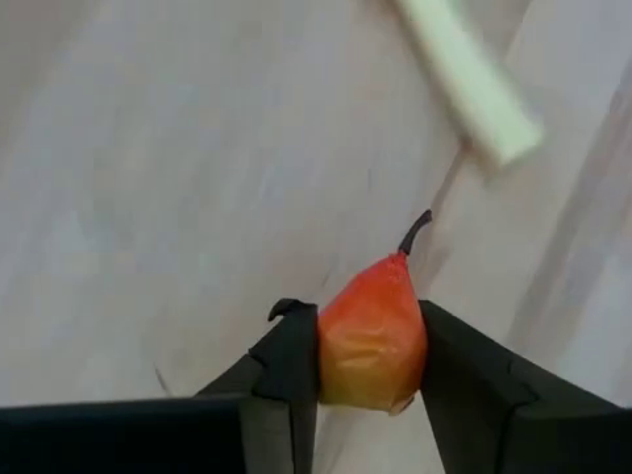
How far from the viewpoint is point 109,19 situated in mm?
150

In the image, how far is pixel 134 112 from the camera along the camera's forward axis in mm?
148

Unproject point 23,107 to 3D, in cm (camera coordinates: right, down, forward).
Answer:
(-9.8, -4.4, 14.5)

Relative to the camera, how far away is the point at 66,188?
5.66 inches

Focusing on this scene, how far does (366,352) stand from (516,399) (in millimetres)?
30

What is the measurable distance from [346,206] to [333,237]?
0.01 meters

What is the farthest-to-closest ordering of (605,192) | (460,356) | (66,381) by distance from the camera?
1. (605,192)
2. (66,381)
3. (460,356)

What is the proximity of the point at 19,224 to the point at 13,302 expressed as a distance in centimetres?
2.5

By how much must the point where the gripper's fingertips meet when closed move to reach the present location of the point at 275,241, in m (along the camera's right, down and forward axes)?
(-0.027, -0.019, 0.039)

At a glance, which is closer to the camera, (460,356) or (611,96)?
(460,356)

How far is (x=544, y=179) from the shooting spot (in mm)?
159

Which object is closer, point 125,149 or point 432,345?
point 432,345

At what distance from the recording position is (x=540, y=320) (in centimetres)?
15.4

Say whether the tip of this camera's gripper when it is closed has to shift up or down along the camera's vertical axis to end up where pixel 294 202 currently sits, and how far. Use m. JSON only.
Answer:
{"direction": "up", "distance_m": 0.032}

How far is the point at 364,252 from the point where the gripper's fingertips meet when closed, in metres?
0.04

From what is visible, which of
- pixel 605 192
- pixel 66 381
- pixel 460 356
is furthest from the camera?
pixel 605 192

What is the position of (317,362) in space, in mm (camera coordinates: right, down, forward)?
(0, 25, 84)

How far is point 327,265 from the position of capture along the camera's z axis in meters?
0.15

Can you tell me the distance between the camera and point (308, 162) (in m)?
0.15

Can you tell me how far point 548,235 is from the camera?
157 millimetres

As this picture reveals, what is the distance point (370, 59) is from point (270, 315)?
0.325 ft

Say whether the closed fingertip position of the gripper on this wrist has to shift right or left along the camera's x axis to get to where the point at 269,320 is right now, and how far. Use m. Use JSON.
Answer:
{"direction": "left", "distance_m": 0.029}

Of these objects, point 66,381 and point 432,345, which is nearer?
point 432,345

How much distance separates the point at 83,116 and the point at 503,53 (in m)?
0.15

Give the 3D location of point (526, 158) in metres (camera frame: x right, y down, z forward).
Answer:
(0.080, -0.030, 0.159)

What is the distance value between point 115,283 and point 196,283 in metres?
0.03

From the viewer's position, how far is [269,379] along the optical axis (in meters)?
0.07
